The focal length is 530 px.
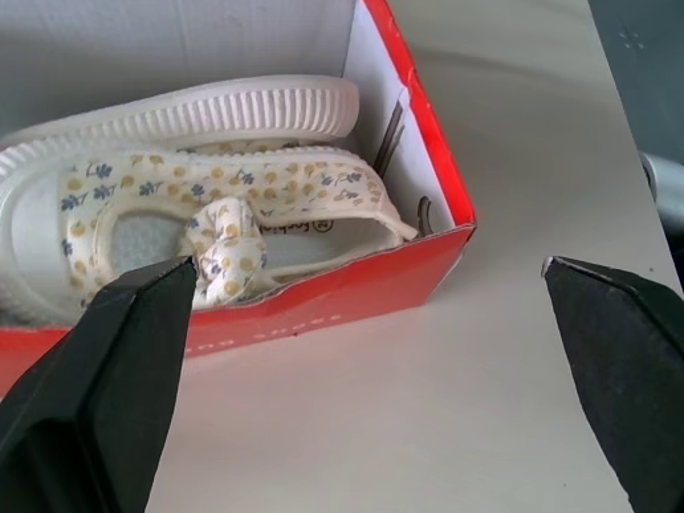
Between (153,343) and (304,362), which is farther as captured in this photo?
(304,362)

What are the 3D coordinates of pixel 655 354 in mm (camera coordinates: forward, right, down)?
(70, 42, 13)

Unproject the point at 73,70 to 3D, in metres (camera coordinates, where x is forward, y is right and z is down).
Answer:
(0.223, -0.118, -0.082)

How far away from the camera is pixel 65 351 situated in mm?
65

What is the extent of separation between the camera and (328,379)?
21.9 cm

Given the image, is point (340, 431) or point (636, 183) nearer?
point (340, 431)

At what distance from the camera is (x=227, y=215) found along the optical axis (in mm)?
193

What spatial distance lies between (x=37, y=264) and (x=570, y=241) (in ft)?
0.768

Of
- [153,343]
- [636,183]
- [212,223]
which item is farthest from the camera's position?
[636,183]

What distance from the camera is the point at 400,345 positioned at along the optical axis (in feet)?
0.750

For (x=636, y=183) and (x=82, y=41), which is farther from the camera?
(x=636, y=183)

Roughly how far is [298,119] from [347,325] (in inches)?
3.63

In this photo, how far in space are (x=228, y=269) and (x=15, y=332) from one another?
6.8 centimetres

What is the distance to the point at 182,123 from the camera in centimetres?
21.1

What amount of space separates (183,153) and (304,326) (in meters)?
0.086

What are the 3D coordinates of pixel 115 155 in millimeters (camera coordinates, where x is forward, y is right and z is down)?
(192, -85, -38)

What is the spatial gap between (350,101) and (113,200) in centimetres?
10.7

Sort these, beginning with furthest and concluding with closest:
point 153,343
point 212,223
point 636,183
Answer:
point 636,183, point 212,223, point 153,343

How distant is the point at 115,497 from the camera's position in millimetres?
64

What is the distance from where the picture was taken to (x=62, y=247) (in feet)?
0.592

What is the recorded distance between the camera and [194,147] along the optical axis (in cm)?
21.7

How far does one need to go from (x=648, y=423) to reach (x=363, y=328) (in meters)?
0.163

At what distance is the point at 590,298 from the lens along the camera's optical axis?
0.087m
